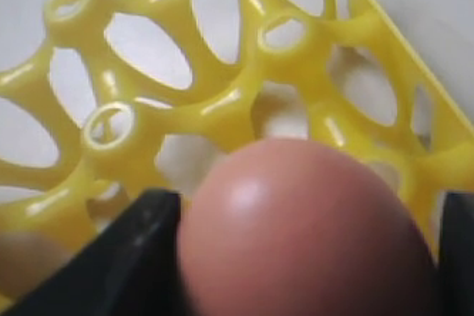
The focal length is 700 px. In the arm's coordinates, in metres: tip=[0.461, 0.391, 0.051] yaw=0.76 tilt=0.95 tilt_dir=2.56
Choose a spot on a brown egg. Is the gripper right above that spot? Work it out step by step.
Brown egg: at (309, 311)
Spot straight below the gripper: (315, 241)
Offset right in the picture ≈ 0.005 m
Offset up in the picture ≈ -0.015 m
Picture right, in the arm's axes = (cos(yaw), sin(yaw)) = (cos(0.76), sin(0.76)) = (0.725, 0.689)
Picture up, in the arm's axes = (-sin(yaw), cos(yaw)) = (-0.689, 0.725)
Move = offset right × picture right + offset up × picture up = 0.005 × (0.725, 0.689) + (-0.015) × (-0.689, 0.725) = (0.014, -0.007) m
Target = tip + move = (0.461, 0.391) + (0.014, -0.007) = (0.475, 0.384) m
Length of the move = √(0.014² + (-0.007)²) = 0.016 m
Lined up (within 0.02 m)? 0.016 < 0.02, so yes
